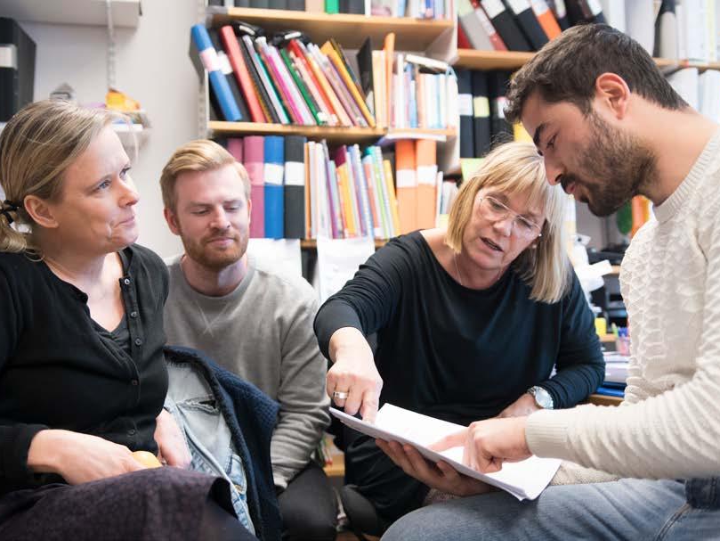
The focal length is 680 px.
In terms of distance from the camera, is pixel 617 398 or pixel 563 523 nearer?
pixel 563 523

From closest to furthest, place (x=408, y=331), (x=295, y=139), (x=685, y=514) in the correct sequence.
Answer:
(x=685, y=514)
(x=408, y=331)
(x=295, y=139)

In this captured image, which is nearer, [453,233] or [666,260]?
[666,260]

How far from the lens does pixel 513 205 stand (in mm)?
1619

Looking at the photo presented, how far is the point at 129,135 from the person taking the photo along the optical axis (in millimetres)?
2331

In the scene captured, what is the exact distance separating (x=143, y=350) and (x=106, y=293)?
0.13 metres

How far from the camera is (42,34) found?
8.17ft

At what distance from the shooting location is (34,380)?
1104 millimetres

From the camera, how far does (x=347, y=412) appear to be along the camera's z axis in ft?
4.05

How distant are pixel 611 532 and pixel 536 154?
902mm

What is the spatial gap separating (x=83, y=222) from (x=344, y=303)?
0.56 meters

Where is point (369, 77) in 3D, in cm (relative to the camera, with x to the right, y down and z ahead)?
(4, -70, 244)

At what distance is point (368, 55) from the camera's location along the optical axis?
244 cm

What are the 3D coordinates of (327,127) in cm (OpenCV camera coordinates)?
(-11, -50, 239)

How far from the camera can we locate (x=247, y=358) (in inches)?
74.1

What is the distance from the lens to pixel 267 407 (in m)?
1.45

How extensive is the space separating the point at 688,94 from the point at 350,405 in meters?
2.13

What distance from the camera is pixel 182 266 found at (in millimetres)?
1953

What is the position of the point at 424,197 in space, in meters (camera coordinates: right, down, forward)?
(0.24, -0.27, 2.50)

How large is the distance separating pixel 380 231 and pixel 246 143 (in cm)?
57

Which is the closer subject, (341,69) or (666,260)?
(666,260)

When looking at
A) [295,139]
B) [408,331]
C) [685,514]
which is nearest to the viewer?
[685,514]

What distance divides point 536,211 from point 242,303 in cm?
83
